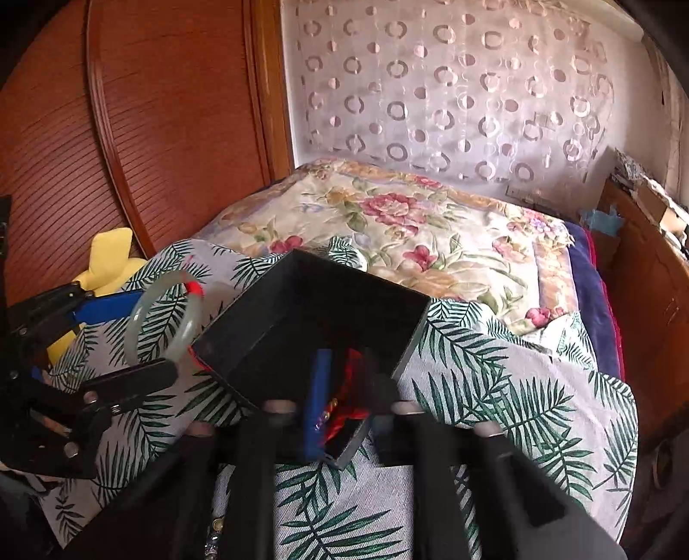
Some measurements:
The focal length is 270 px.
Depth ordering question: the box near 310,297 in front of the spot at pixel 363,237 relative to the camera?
yep

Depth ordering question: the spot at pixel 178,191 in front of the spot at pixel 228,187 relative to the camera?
yep

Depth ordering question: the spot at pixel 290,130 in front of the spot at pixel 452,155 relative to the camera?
nope

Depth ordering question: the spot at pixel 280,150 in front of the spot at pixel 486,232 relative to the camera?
nope

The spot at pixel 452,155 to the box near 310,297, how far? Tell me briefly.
Estimated: 1805mm.

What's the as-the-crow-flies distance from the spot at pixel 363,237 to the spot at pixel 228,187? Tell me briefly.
It's about 657mm.

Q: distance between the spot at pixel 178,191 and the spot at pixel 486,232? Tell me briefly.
~1139mm

